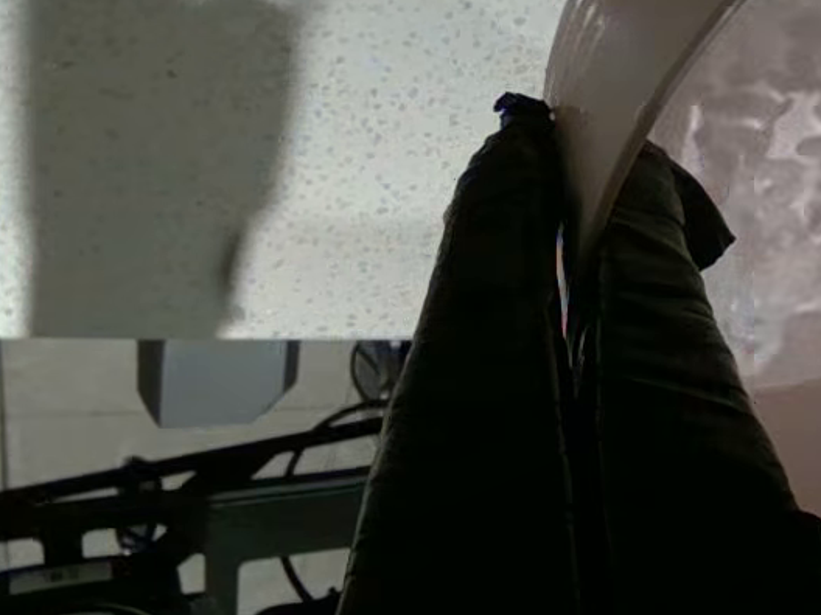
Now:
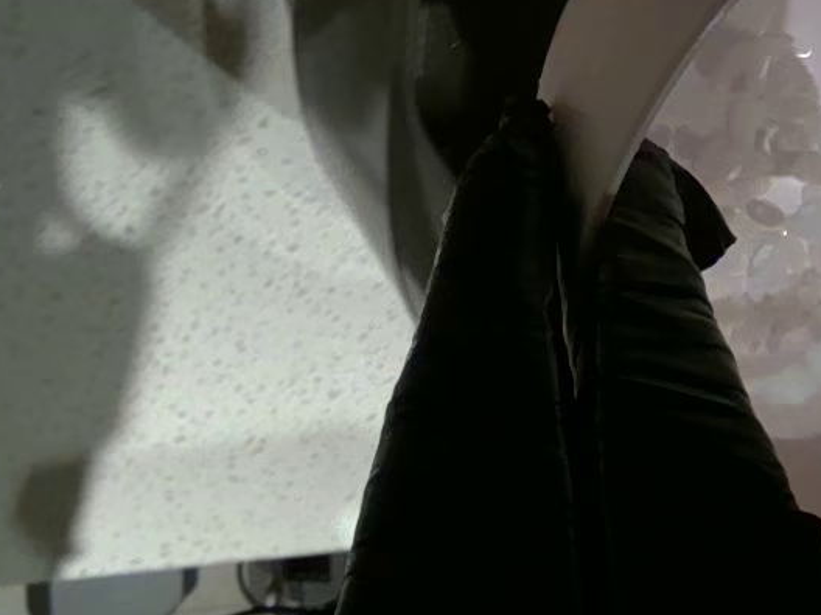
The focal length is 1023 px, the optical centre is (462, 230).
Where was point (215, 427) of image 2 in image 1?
[414, 203]
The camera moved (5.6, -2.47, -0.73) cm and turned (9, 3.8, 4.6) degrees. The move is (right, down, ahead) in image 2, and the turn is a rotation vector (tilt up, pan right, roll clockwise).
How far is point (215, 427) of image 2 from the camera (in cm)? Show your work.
Match in image 1: (414, 203)
Lens distortion: small
With the camera's turn undone = (414, 203) rotated by (-9, -3.8, -4.6) degrees = (349, 371)
Shift in x = 349 - 215 = 134 px
Pixels from centre = 349 - 462 = -113 px
Depth = (focal length * move right - pixels from centre * move ahead) / shift = (1023 * 5.6 - (-113) * (-0.73)) / 134 = (5728.8 - 82.49) / 134 = 5646.31 / 134 = 42.1 cm
